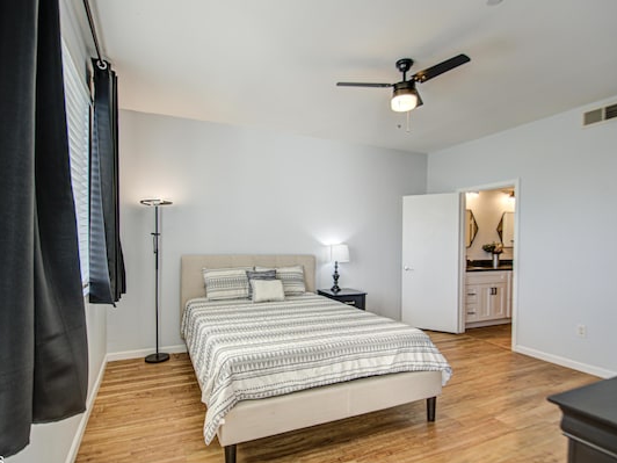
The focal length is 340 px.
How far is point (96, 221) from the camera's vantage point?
2.11 metres

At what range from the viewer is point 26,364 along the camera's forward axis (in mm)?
540

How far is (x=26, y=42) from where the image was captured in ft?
1.89

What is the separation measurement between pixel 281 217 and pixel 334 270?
111 centimetres

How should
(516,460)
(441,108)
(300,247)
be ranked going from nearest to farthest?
(516,460), (441,108), (300,247)

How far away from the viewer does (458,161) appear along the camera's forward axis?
5.10 meters

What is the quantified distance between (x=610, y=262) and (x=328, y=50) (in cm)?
340

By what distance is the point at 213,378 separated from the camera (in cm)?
192

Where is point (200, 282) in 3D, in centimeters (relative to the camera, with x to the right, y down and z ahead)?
(-127, 60, 384)

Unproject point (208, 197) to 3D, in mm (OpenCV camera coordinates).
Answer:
(-1227, -406, 4037)

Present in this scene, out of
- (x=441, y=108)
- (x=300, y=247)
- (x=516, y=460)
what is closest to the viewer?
(x=516, y=460)

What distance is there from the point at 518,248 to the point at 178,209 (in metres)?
4.15

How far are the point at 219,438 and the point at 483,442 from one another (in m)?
1.73

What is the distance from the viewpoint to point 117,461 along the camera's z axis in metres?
1.94

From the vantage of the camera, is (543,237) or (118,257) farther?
(543,237)

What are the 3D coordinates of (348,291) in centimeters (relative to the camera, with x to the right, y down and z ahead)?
(53, 82, 456)

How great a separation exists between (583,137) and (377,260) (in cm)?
279

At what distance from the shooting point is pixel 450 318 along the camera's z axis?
4.88 metres

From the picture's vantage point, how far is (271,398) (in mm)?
1953

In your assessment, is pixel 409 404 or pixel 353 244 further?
pixel 353 244

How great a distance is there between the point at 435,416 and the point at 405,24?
2789 millimetres

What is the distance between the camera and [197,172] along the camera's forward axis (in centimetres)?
399

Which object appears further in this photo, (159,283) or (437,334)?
(437,334)
